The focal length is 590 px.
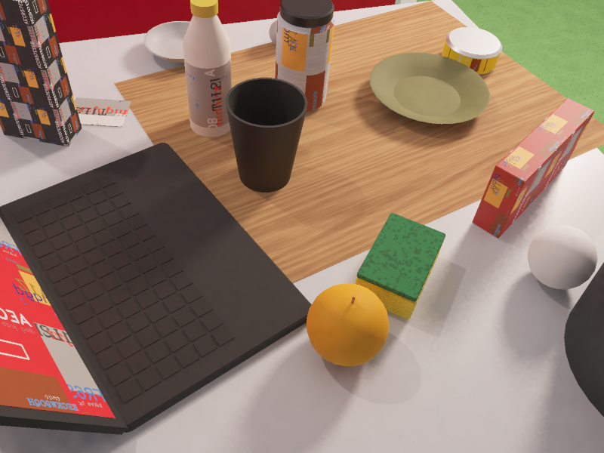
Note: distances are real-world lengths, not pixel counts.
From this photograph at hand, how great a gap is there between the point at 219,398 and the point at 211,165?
302 mm

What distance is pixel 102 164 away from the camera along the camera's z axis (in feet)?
2.329

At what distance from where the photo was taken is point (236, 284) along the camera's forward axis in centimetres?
59.1

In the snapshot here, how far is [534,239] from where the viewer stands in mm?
619

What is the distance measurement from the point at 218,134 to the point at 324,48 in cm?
17.1

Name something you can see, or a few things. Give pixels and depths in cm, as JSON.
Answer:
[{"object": "box", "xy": [531, 167], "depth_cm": 62.1}, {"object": "sponge", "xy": [400, 263], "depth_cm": 59.0}, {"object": "bottle", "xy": [207, 69], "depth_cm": 68.1}, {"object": "jar", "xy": [305, 47], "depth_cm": 72.2}]

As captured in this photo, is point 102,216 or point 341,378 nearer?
point 341,378

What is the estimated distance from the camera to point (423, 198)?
2.318ft

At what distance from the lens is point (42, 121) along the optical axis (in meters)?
0.703

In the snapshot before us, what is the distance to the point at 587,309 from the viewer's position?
543mm

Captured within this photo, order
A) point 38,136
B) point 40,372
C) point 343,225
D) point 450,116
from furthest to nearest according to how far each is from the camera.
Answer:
point 450,116, point 38,136, point 343,225, point 40,372

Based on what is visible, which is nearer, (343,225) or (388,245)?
(388,245)

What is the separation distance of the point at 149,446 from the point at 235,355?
0.344 feet

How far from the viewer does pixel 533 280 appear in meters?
0.636

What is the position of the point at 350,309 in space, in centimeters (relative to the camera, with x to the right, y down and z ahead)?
(4.2, 7.2, 51.2)

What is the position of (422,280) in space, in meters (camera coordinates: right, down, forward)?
(0.118, 0.053, 0.577)

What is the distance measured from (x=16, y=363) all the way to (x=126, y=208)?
0.813ft

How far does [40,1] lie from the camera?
24.05 inches
